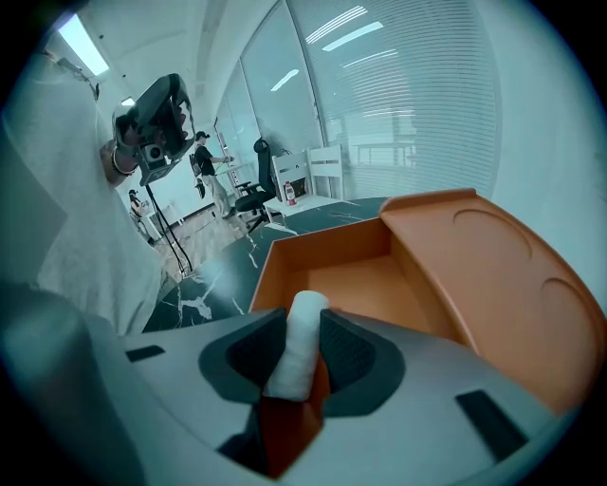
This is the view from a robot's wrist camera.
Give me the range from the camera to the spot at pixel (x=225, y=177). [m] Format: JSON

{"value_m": 3.13}

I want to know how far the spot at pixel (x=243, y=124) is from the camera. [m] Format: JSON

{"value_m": 1.74}

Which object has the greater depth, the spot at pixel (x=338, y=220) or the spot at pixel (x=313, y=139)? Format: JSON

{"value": "spot at pixel (x=313, y=139)"}

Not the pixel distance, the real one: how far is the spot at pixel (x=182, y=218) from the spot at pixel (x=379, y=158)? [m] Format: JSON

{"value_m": 4.52}

